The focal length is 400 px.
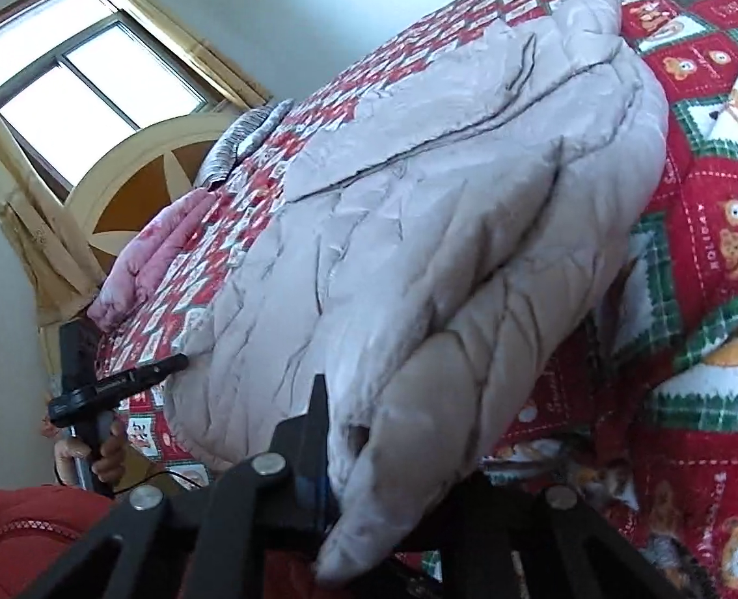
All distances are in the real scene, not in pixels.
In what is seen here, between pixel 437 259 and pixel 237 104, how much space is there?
2420mm

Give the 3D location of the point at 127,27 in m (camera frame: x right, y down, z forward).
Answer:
(-1.469, -1.675, 1.689)

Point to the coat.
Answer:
(424, 233)

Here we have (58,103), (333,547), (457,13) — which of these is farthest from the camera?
(58,103)

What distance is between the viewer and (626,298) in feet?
0.478

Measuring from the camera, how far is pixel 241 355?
13.60 inches

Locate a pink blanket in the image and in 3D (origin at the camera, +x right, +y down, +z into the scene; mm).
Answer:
(151, 259), at (-698, -126, 1143)

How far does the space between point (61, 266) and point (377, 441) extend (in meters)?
1.682

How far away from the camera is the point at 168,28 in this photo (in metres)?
1.739

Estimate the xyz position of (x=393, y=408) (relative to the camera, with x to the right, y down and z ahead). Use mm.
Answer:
(5, 23, 80)

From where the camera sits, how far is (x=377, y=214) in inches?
12.02

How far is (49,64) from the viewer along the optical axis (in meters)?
1.342

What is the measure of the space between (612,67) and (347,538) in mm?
300

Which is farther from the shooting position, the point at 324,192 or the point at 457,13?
the point at 457,13

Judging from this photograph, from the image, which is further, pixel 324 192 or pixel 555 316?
pixel 324 192

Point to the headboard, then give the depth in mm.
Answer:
[144, 168], 1636 mm

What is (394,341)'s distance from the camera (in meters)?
0.092

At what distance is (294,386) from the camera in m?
0.272

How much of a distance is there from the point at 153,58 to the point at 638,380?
2701mm

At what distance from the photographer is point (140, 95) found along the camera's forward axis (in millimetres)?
1790
